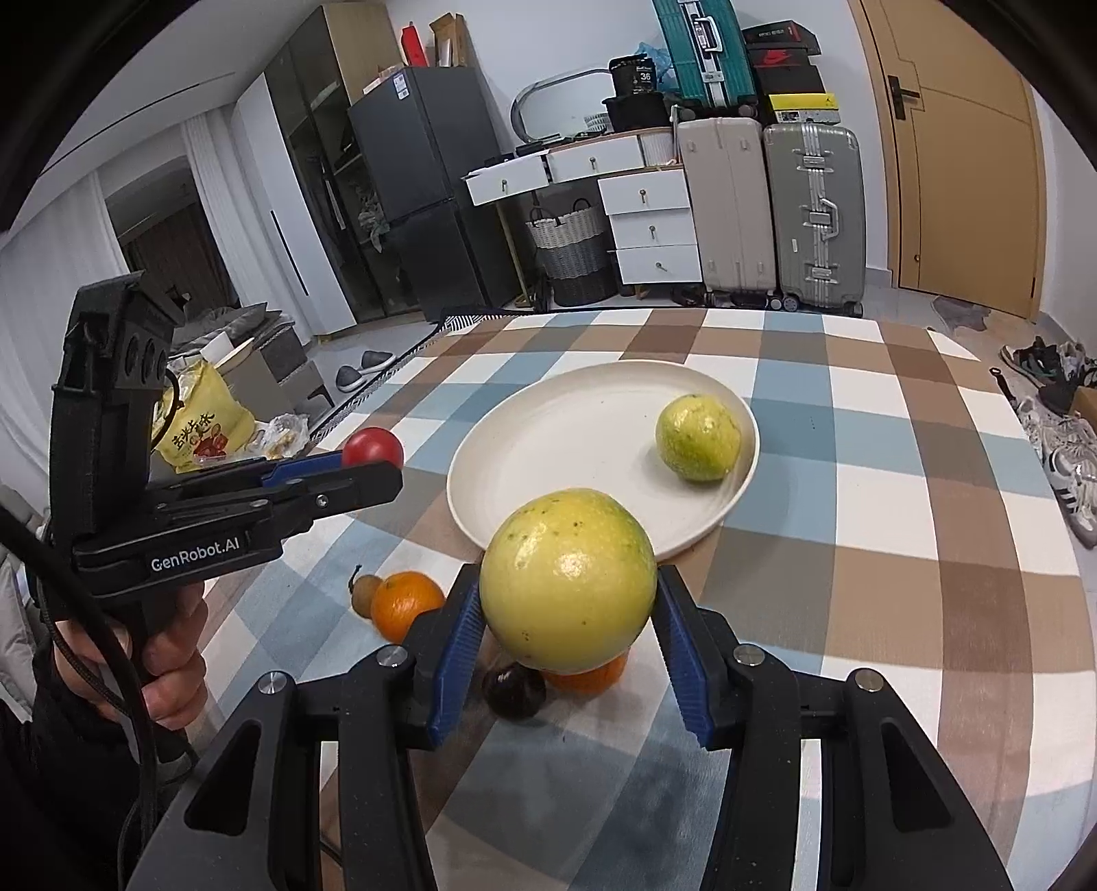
In this photo, the way the yellow bag at x=211, y=425 must go, left or right, to reach the white plate at x=584, y=425 is right.
Pushing the yellowish-brown round fruit at x=569, y=567 to the white plate at x=584, y=425 moves it, in depth from the camera, farther
Since the yellow bag at x=211, y=425 won't move, the yellowish-brown round fruit at x=569, y=567 must go to the left in the image to meet it.
